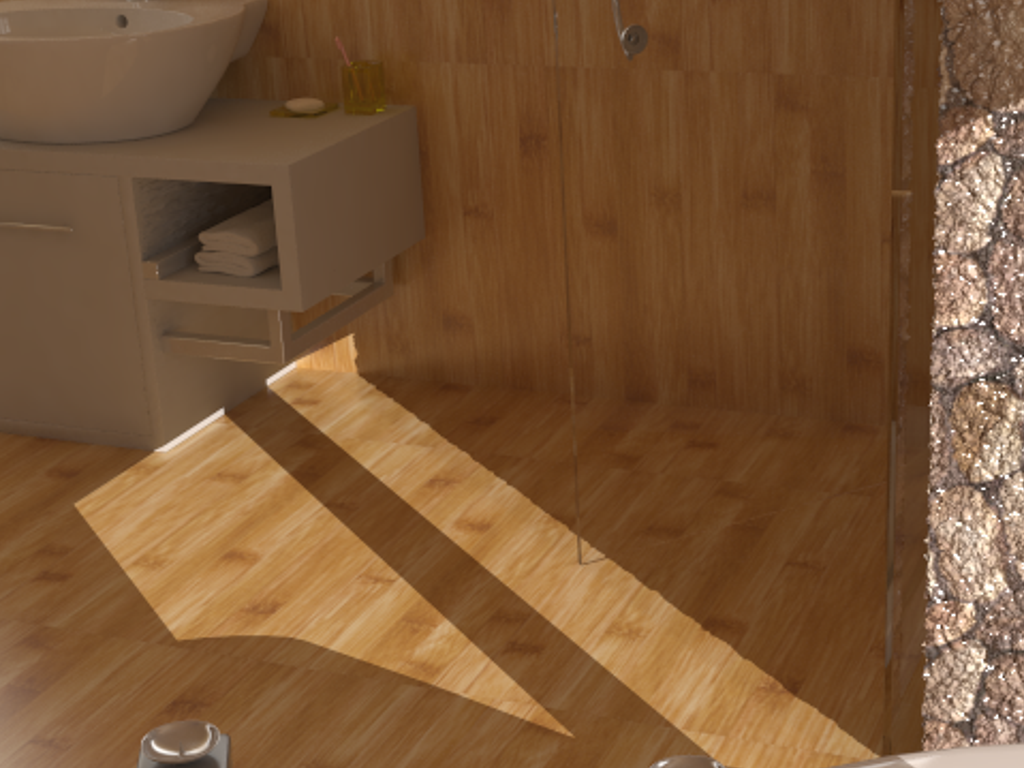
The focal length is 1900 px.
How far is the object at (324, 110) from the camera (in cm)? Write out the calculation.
Edges: (269, 114), (338, 106)
True size ≈ 13.5 cm
Size in the image = √((338 − 269)² + (114 − 106)²) = 69 px
Distance from the camera = focal length × true size / size in the image = 1900 × 13.5 / 69 = 371.7 cm
